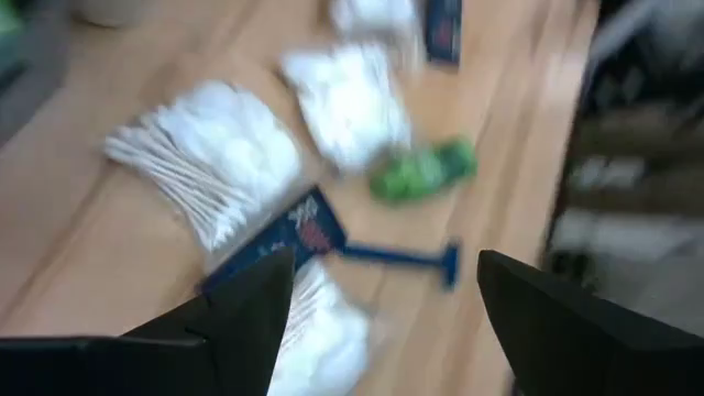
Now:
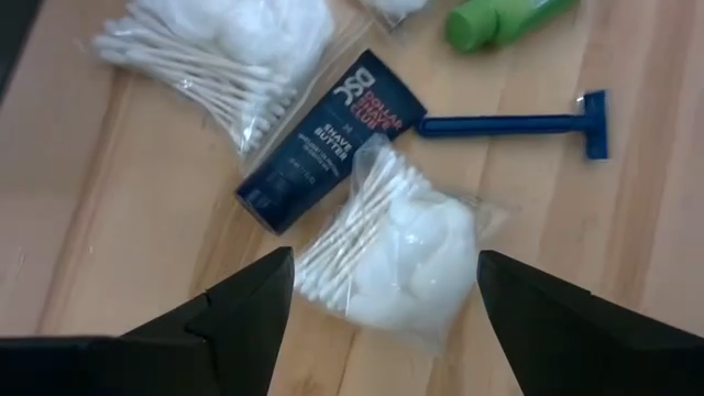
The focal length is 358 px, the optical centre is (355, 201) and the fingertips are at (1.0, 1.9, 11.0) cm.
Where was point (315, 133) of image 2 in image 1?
[269, 247]
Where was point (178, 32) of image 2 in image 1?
[184, 152]
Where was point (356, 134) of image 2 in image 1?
[301, 253]
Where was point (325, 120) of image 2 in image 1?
[278, 237]
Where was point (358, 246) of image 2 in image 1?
[285, 341]
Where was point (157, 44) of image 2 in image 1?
[162, 156]
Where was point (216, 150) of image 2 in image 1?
[181, 243]
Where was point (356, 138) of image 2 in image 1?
[299, 255]
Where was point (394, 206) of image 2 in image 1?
[317, 311]
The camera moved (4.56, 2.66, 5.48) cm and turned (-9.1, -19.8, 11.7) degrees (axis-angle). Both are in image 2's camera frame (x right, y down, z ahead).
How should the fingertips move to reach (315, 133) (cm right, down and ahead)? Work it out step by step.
Match in image 1: (269, 247)
Lens distortion: small
With the camera's turn undone = (269, 247) rotated by (9.1, 19.8, -11.7) degrees = (399, 193)
Parallax in x = 399 - 315 = 84 px
Pixels from centre = 399 - 355 = 44 px
Depth = (focal length * move right - pixels from centre * move ahead) / parallax = (358 * 4.56 - 44 * 5.48) / 84 = (1632.48 - 241.12) / 84 = 1391.36 / 84 = 16.6 cm
Right of the camera = (x - centre x) * depth / focal length = (315 - 355) * 16.6 / 358 = -1.9 cm
Down from the camera = (y - centre y) * depth / focal length = (133 - 201) * 16.6 / 358 = -3.2 cm
From the fingertips = (right, down, depth) - fingertips = (-1.9, -3.2, 16.6) - (1.0, 1.9, 11.0) = (-2.9, -5.1, 5.6) cm
Between the fingers? no
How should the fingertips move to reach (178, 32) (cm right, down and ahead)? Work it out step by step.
Match in image 1: (184, 152)
Lens distortion: small
With the camera's turn undone = (184, 152) rotated by (9.1, 19.8, -11.7) degrees = (305, 122)
Parallax in x = 305 - 178 = 127 px
Pixels from centre = 305 - 355 = -50 px
Depth = (focal length * move right - pixels from centre * move ahead) / parallax = (358 * 4.56 - (-50) * 5.48) / 127 = (1632.48 - (-274)) / 127 = 1906.48 / 127 = 15.0 cm
Right of the camera = (x - centre x) * depth / focal length = (178 - 355) * 15.0 / 358 = -7.4 cm
Down from the camera = (y - centre y) * depth / focal length = (32 - 201) * 15.0 / 358 = -7.1 cm
From the fingertips = (right, down, depth) - fingertips = (-7.4, -7.1, 15.0) - (1.0, 1.9, 11.0) = (-8.4, -9.0, 4.0) cm
Between the fingers? no
